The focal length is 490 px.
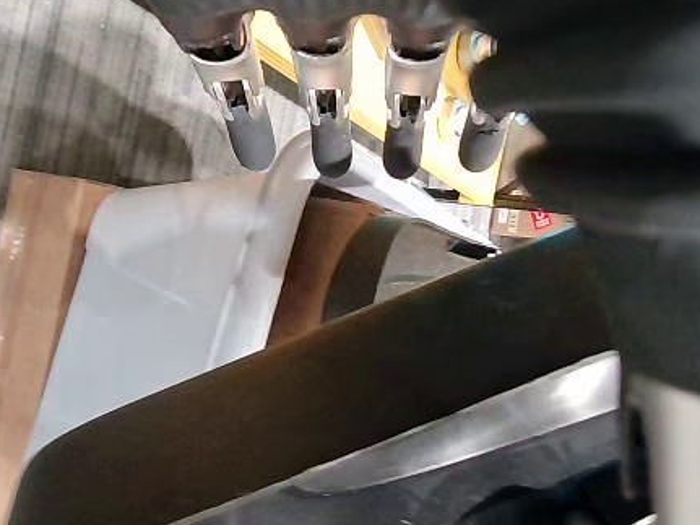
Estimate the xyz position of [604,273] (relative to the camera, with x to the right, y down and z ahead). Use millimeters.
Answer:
(34, 1, 64)

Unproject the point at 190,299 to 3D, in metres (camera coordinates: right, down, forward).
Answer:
(-0.110, 0.026, 0.348)

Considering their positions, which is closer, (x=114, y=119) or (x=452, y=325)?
(x=452, y=325)

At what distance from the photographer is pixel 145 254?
402 mm

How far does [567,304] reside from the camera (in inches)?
4.53

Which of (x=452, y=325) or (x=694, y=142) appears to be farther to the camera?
(x=452, y=325)

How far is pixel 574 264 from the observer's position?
12.0 centimetres

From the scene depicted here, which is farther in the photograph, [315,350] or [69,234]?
[69,234]

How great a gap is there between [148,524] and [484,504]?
7.19 inches

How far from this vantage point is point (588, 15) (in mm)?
51

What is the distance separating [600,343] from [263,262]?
0.740 ft

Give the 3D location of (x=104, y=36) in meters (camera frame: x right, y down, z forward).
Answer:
(-0.330, -0.305, 0.671)

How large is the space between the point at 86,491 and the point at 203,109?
0.78 metres

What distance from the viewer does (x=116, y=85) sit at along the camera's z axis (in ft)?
2.28

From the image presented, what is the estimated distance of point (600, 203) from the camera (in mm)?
59

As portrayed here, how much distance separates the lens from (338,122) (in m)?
0.16

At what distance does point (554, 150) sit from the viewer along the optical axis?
0.216ft

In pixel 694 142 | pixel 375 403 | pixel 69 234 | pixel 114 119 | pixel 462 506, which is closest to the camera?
pixel 694 142

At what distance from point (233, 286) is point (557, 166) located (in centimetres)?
26.4

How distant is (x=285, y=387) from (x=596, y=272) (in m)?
0.08

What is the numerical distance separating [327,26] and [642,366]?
9.2 centimetres

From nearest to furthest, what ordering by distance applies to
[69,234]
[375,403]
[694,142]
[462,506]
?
[694,142]
[375,403]
[462,506]
[69,234]

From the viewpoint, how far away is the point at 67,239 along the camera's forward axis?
0.49m
